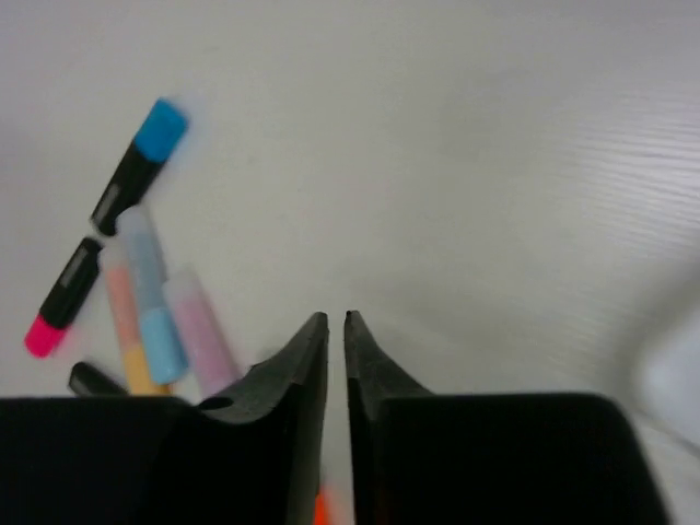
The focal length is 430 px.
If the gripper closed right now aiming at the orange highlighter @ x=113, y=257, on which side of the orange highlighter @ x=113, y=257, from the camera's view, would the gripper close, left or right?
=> right
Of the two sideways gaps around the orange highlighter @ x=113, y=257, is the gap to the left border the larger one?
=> no
